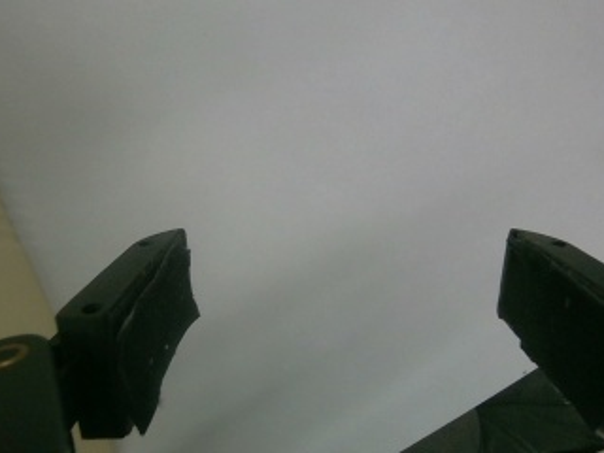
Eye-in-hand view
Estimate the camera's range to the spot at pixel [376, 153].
about 26.5 centimeters

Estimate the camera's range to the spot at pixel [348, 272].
about 25.9 centimeters

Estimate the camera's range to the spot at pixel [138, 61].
about 22.9 centimeters

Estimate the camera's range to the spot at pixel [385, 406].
about 26.5 centimeters

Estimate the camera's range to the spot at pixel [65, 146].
about 21.9 centimeters

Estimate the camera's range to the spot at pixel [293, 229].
about 25.1 centimeters

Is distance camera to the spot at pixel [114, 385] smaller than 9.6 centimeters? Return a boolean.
true

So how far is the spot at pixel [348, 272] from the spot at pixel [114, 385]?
about 20.3 centimeters

